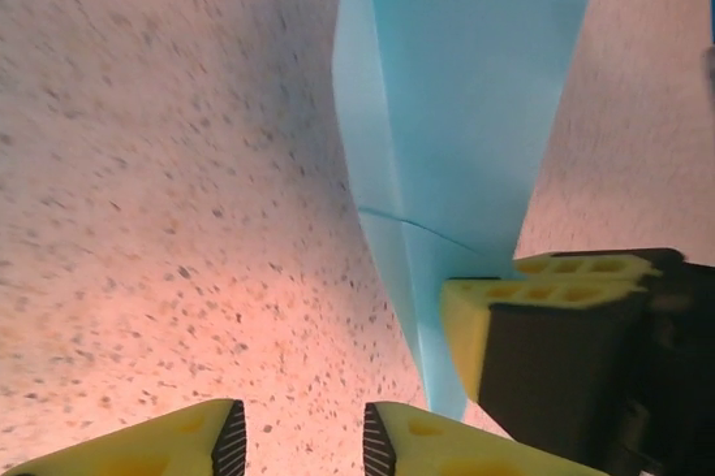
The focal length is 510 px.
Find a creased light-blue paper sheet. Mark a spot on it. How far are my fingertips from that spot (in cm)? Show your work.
Where the fingertips would meet: pixel (305, 424), depth ~ 9.3 cm
Creased light-blue paper sheet: pixel (459, 25), depth ~ 14.0 cm
Forward = object depth - fingertip depth = 14.0 - 9.3 = 4.7 cm
Right of the fingertips ~ 4.3 cm
Down from the fingertips ~ -9.4 cm
Distance = sqrt(forward**2 + right**2 + down**2) = sqrt(4.7**2 + 4.3**2 + (-9.4)**2) = 11.4 cm
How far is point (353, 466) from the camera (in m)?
0.234
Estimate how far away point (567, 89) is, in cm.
35.2
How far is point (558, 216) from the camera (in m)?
0.340
